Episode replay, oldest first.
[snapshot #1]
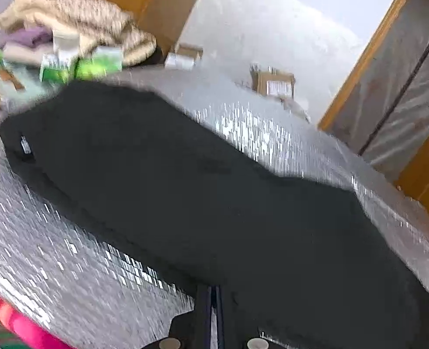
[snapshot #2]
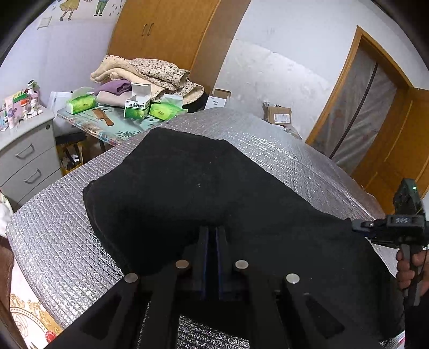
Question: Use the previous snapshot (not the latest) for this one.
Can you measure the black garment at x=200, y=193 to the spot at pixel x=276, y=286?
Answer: approx. 86 mm

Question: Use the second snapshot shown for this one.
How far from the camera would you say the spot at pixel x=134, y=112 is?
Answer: approx. 524 mm

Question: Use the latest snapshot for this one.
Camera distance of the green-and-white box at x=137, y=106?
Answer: approx. 514 mm

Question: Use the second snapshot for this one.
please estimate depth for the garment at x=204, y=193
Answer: approx. 142 mm

